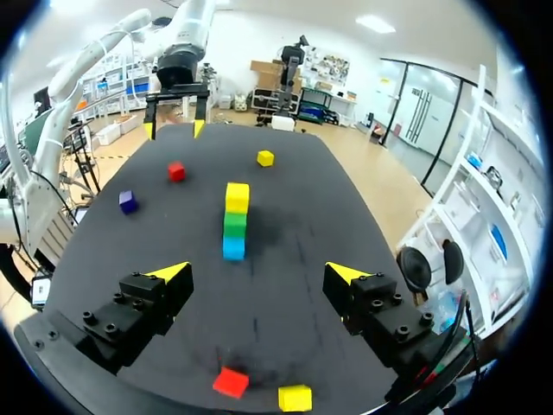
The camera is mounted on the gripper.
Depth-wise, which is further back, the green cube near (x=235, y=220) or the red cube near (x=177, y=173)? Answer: red cube
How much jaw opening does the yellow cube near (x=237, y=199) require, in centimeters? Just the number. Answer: 3.2
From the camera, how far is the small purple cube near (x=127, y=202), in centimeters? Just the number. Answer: 27.9
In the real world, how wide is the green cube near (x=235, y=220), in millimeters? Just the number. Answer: 30
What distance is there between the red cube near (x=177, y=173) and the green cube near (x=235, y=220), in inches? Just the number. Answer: 8.7
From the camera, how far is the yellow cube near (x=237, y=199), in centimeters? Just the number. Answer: 24.4
